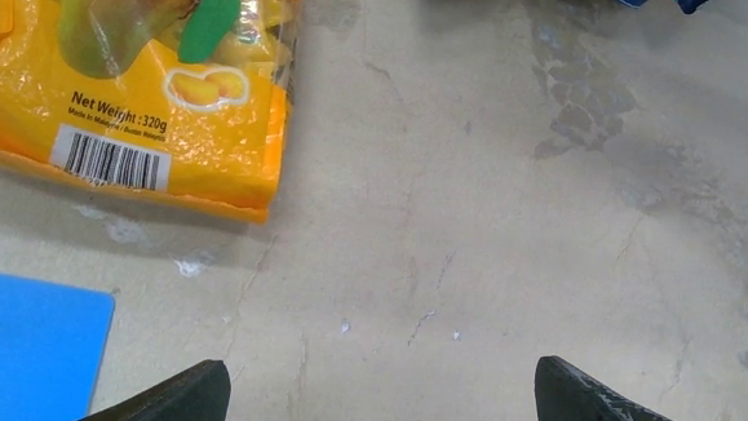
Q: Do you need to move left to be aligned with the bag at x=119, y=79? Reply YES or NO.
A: YES.
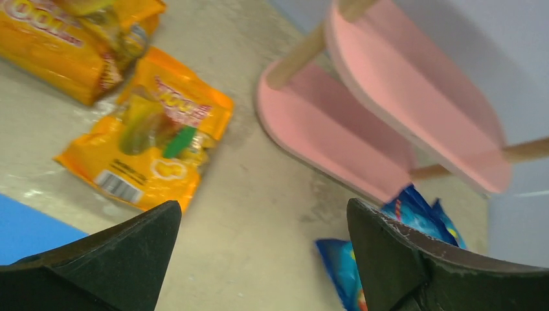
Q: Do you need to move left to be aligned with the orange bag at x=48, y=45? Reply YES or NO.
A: YES.
